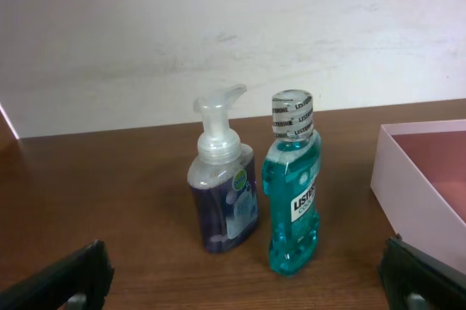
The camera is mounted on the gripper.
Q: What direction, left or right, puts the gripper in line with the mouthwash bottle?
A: Right
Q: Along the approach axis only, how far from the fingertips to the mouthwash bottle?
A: 11.4 centimetres
